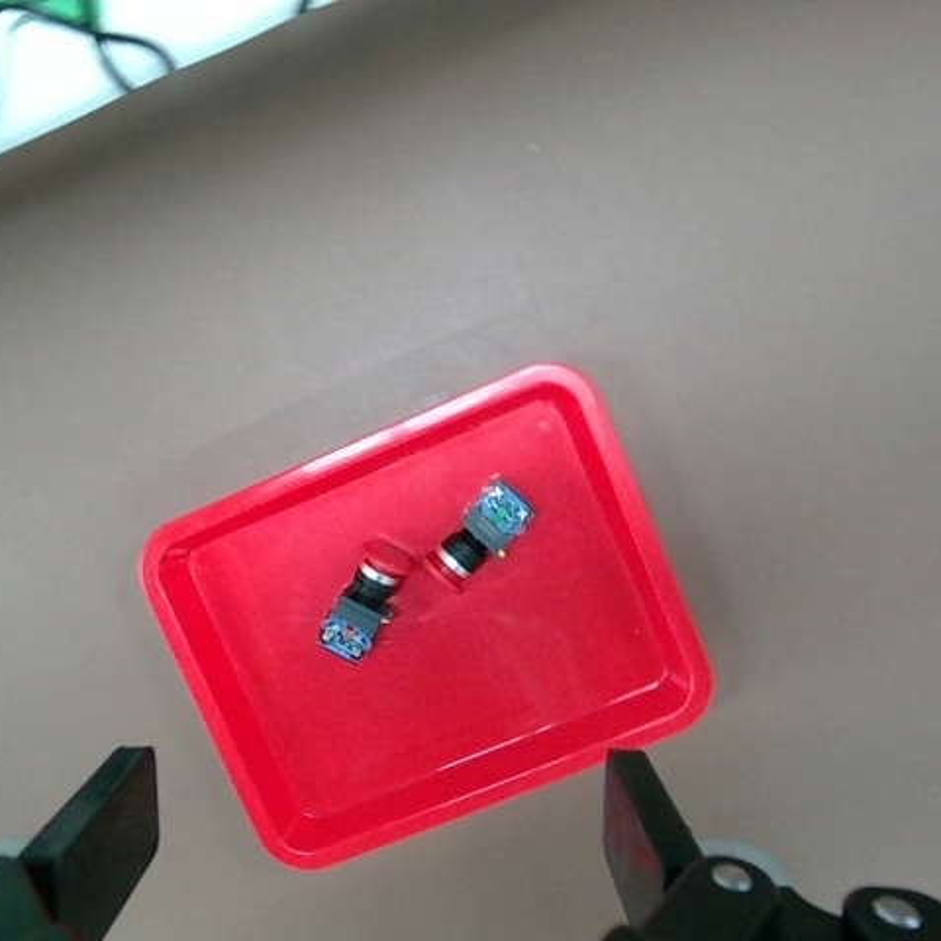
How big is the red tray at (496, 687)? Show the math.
Actual span ~ 32.7 cm
Edges: (206, 719), (653, 527)
Span in the image = sqrt((653 - 206)**2 + (719 - 527)**2) = 486 px
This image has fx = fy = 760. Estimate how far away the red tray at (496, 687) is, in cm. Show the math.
Distance = focal length * actual span / span in the image = 760 * 32.7 / 486 = 51.1 cm
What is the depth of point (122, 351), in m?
0.53
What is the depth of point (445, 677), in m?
0.53
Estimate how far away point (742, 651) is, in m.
0.52
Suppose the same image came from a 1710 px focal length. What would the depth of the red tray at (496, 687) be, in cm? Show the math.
Distance = focal length * actual span / span in the image = 1710 * 32.7 / 486 = 115.1 cm
